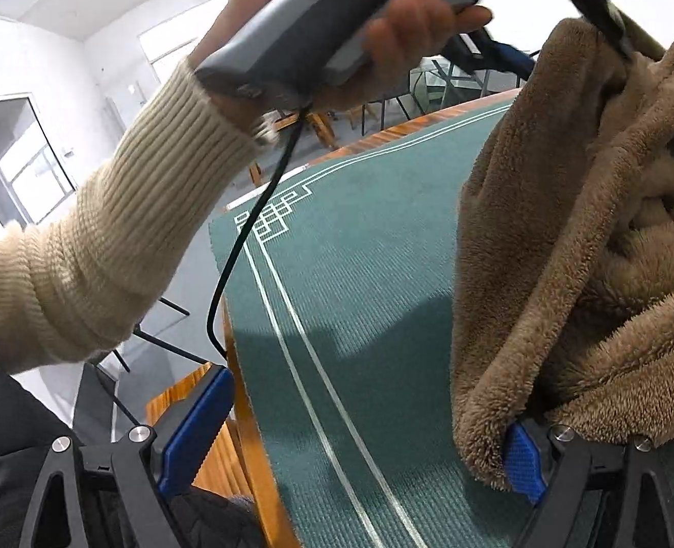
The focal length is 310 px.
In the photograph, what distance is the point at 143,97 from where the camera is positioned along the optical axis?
2929 mm

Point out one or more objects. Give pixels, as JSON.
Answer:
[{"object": "ribbed cream sleeve", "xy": [106, 247]}]

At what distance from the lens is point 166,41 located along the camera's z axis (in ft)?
8.85

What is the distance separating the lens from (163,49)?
8.980ft

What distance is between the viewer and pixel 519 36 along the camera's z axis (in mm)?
1681

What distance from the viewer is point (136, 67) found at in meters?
2.68
